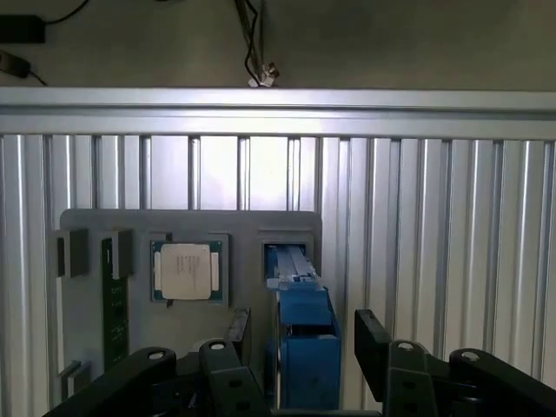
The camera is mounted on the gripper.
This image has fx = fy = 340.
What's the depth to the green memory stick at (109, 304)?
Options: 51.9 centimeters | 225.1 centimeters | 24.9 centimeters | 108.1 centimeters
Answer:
24.9 centimeters
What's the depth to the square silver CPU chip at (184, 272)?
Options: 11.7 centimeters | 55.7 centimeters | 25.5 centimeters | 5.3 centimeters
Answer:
25.5 centimeters
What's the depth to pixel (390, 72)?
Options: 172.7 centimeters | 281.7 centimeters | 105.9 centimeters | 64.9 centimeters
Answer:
105.9 centimeters
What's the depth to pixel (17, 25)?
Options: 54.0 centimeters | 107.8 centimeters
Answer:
107.8 centimeters
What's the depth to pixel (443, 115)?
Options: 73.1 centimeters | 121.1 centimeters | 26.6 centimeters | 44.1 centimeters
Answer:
26.6 centimeters
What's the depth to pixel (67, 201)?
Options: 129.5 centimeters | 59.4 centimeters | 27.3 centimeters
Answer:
27.3 centimeters
